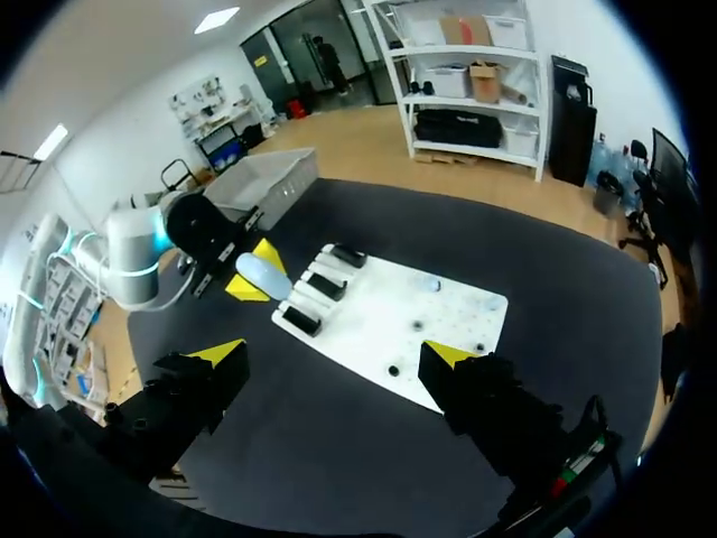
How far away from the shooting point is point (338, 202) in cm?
48.8

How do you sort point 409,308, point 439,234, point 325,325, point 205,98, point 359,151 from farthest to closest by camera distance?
point 205,98 → point 359,151 → point 439,234 → point 325,325 → point 409,308

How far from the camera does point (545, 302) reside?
0.730 feet

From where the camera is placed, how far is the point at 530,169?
4.456 ft

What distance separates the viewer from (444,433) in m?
0.183

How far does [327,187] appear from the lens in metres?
0.541

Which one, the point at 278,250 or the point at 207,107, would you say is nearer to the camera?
the point at 278,250

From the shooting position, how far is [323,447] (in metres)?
0.211

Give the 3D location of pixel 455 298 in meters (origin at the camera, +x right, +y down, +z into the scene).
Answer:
(0.142, 0.047, 0.273)

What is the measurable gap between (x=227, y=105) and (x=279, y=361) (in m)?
4.752

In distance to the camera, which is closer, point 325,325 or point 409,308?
point 409,308

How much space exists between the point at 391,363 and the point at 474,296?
133 millimetres

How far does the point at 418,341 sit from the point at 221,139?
454.6 centimetres

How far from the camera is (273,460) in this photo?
210 mm

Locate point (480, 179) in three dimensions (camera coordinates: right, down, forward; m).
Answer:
(1.008, -0.602, 1.463)

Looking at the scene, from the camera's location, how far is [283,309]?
0.349 m

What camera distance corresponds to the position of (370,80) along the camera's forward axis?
2.837 metres

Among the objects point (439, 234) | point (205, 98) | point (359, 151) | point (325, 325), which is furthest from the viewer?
point (205, 98)

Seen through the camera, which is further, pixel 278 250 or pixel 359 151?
pixel 359 151

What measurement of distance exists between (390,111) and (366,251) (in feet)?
10.969

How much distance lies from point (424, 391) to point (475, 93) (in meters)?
1.718

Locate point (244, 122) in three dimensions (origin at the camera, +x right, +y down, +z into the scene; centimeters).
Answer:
(-191.0, -270.7, 376.2)

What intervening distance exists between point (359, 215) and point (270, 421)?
14.71 inches
